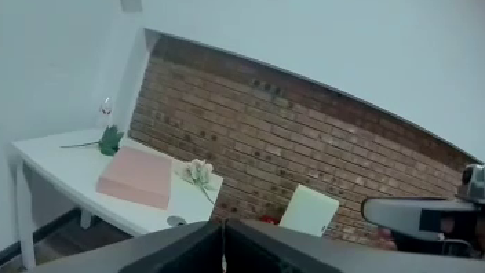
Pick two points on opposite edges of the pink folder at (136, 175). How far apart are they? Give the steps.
Actual size ~ 23.1 cm
Endpoints: (106, 168), (169, 184)
Size in pixels = sqrt((169 - 106)**2 + (184 - 168)**2) = 65 px
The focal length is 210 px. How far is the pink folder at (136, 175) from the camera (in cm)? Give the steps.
Depth = focal length * actual size / size in pixels = 210 * 23.1 / 65 = 74.6 cm
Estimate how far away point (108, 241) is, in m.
1.23
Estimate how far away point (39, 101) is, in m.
0.78
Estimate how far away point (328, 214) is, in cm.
105.6
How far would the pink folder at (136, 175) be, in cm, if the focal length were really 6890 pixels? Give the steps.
Depth = focal length * actual size / size in pixels = 6890 * 23.1 / 65 = 2448.6 cm
